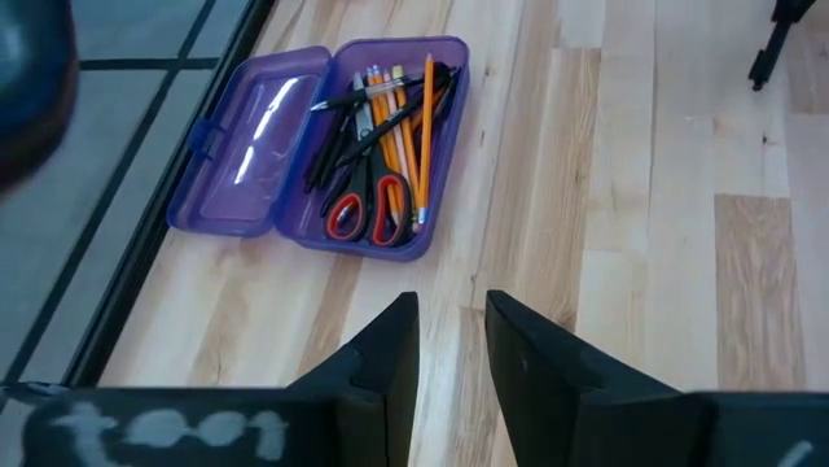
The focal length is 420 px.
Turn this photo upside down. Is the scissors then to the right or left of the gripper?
Right.

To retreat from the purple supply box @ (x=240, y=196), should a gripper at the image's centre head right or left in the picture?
Right.

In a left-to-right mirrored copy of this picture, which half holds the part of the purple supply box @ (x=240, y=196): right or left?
Right.

